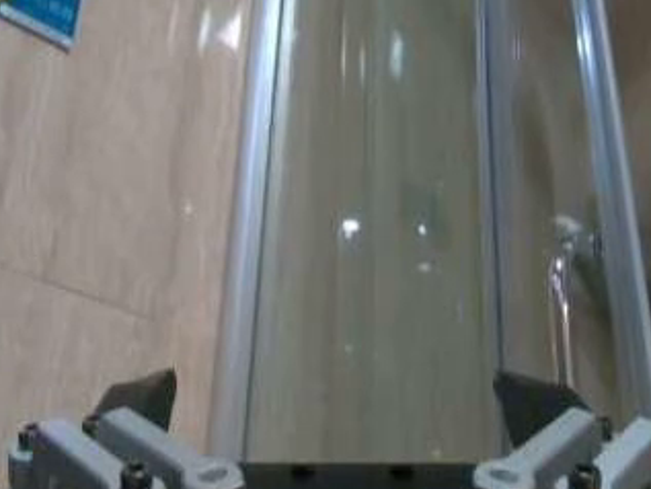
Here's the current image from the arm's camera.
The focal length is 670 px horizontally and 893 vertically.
Along the camera's viewing axis, the spot at (596, 198) is 474 millimeters out.
Looking through the camera, the spot at (551, 107) is about 514 millimeters away.
The z-distance from the camera to the spot at (267, 237) is 812 millimeters.
The distance from the spot at (267, 237) to the spot at (571, 243) is 419 millimeters.
Between the spot at (571, 243) and the spot at (417, 83), the one more in the foreground is the spot at (571, 243).
